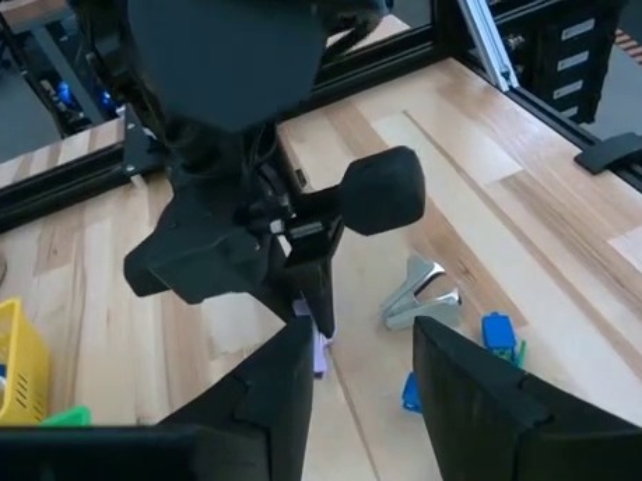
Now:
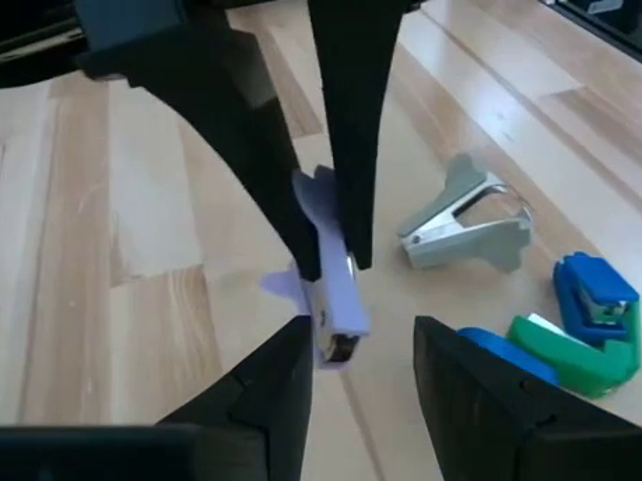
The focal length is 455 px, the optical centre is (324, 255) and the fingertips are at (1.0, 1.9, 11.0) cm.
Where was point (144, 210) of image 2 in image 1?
[223, 308]
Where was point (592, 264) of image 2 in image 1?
[498, 321]
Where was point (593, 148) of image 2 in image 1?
[522, 224]
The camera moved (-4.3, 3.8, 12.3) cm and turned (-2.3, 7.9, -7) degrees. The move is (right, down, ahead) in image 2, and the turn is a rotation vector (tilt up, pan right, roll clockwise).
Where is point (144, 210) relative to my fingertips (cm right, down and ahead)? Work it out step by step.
Same point in image 1: (223, 308)
Lens distortion: small
Corrected for the turn = (223, 308) rotated by (2.3, -7.9, 7) degrees = (150, 274)
Parallax in y = 274 - 210 = 64 px
Pixels from centre = 274 - 255 = 19 px
Depth = (focal length × move down - pixels from centre × move ahead) / parallax = (455 × 3.8 - 19 × 12.3) / 64 = (1729 - 233.7) / 64 = 1495.3 / 64 = 23.4 cm
Right of the camera = (x - centre x) × depth / focal length = (144 - 324) × 23.4 / 455 = -9.3 cm
Down from the camera = (y - centre y) × depth / focal length = (210 - 255) × 23.4 / 455 = -2.3 cm
Offset = (right, down, depth) - fingertips = (-9.3, -2.3, 23.4) - (1.0, 1.9, 11.0) = (-10.3, -4.2, 12.4) cm
Would the fingertips close on that exact spot? no
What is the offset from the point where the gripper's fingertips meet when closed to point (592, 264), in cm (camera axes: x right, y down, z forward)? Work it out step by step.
Same point in image 1: (498, 321)
Lens distortion: small
Corrected for the turn = (498, 321) rotated by (2.3, -7.9, 7) degrees = (421, 316)
Parallax in x = 421 - 592 = -171 px
Pixels from centre = 421 - 324 = 97 px
Depth = (focal length × move right - pixels from centre × move ahead) / parallax = (455 × (-4.3) - 97 × 12.3) / (-171) = (-1956.5 - 1193.1) / (-171) = -3149.6 / (-171) = 18.4 cm
Right of the camera = (x - centre x) × depth / focal length = (592 - 324) × 18.4 / 455 = 10.8 cm
Down from the camera = (y - centre y) × depth / focal length = (264 - 255) × 18.4 / 455 = 0.4 cm
Offset = (right, down, depth) - fingertips = (10.8, 0.4, 18.4) - (1.0, 1.9, 11.0) = (9.8, -1.5, 7.4) cm
Would the fingertips close on that exact spot? no
